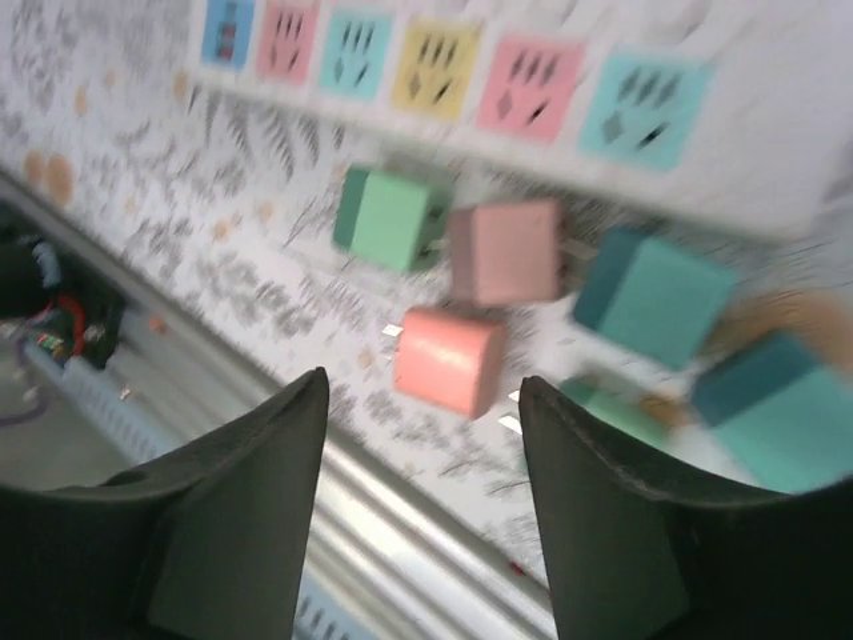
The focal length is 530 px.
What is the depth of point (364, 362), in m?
0.283
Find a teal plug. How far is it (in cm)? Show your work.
Position in the image: (653, 296)
Opposite edges: (588, 266), (712, 323)
Size in the image = sqrt((712 - 588)**2 + (323 - 266)**2) = 136 px
Actual size ~ 4.5 cm
Depth = focal length * actual size / size in the image = 530 * 4.5 / 136 = 17.5 cm
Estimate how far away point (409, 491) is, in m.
0.279
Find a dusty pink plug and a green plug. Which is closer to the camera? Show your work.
Dusty pink plug: pixel (504, 251), depth ~ 20.7 cm
Green plug: pixel (393, 220), depth ~ 23.2 cm
Depths: 20.7 < 23.2
Closer to the camera: dusty pink plug
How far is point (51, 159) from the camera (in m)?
0.417
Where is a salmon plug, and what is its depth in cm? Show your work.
Position in the image: (449, 358)
Opposite edges: (396, 351), (500, 373)
Size in the image = sqrt((500 - 396)**2 + (373 - 351)**2) = 106 px
Actual size ~ 4.8 cm
Depth = focal length * actual size / size in the image = 530 * 4.8 / 106 = 24.0 cm
